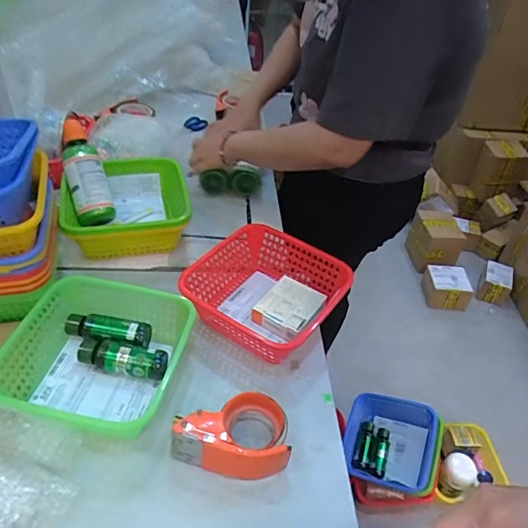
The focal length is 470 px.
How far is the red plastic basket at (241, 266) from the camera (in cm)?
77.1
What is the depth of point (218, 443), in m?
0.561
